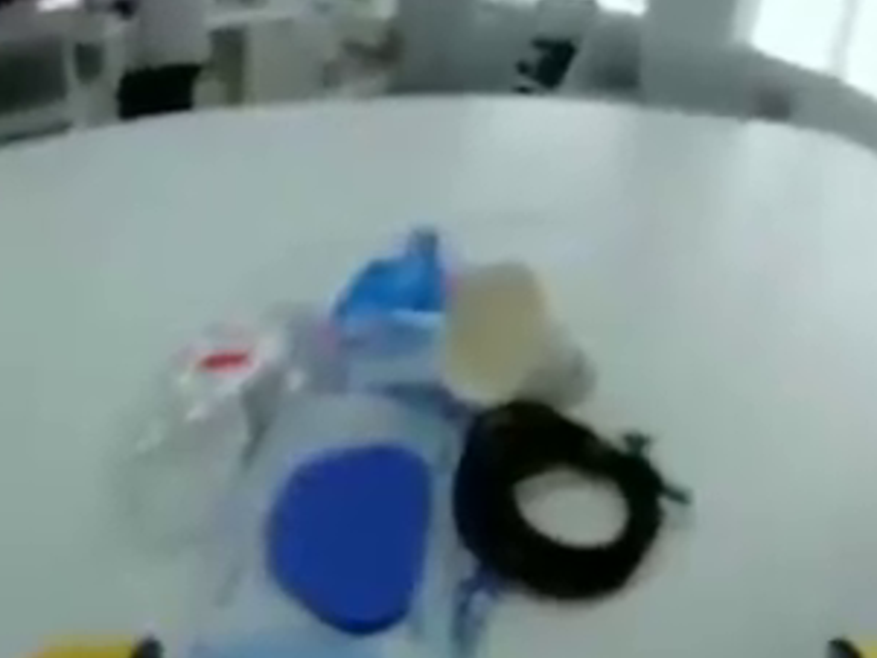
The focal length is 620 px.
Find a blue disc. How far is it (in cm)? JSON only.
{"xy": [351, 534], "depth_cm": 27.0}
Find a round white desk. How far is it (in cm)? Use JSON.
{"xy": [756, 321], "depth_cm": 51.1}
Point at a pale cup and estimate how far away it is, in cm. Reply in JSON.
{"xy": [496, 327], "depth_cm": 31.2}
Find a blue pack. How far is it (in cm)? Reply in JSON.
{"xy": [391, 292], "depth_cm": 41.8}
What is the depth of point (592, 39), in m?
2.15
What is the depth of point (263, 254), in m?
0.50
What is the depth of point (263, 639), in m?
0.22
